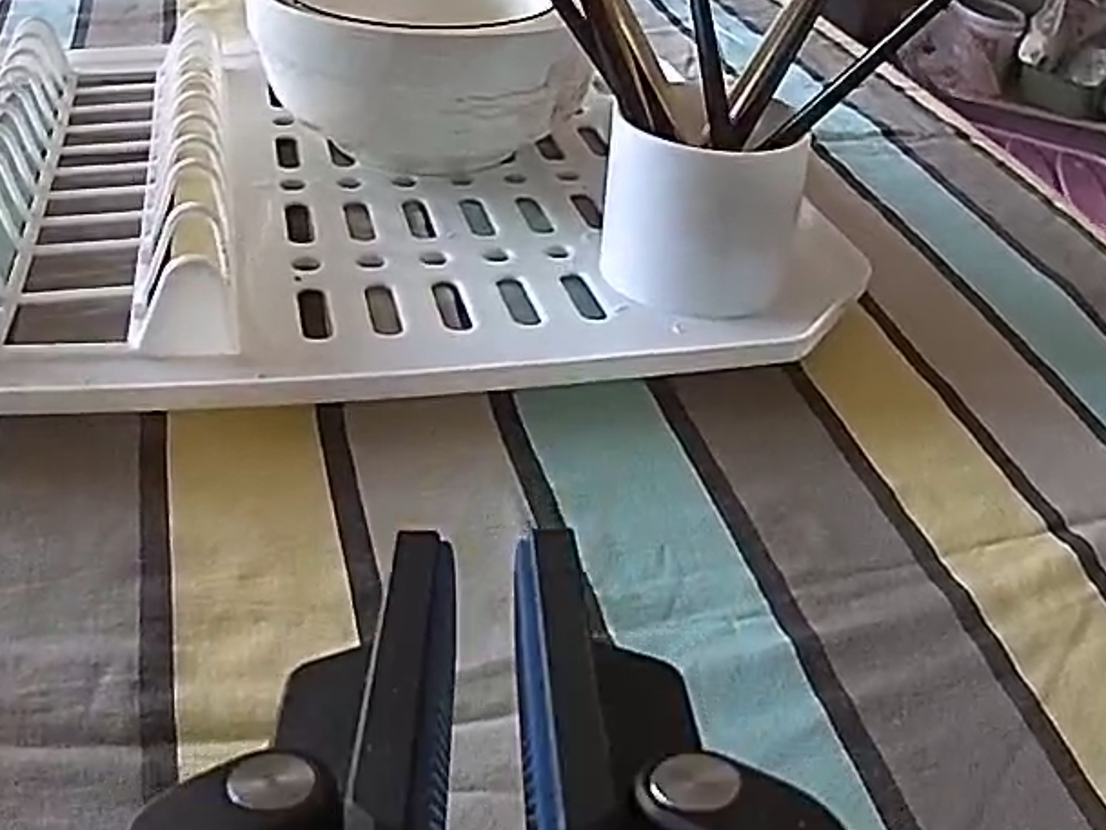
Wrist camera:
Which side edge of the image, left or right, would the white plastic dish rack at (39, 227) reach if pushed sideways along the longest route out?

right

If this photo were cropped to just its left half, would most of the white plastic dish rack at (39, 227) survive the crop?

yes

